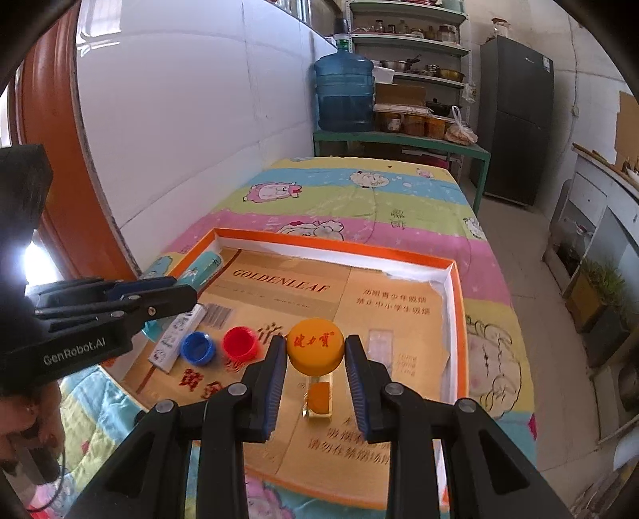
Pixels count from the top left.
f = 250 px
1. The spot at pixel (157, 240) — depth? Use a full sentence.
The spot at pixel (157, 240) lies at roughly 0.329 metres from the camera.
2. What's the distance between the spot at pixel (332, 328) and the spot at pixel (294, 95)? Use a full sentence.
The distance of the spot at pixel (332, 328) from the spot at pixel (294, 95) is about 0.897 metres.
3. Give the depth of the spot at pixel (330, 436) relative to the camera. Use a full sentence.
From the viewpoint of this photo, the spot at pixel (330, 436) is 0.145 metres away.
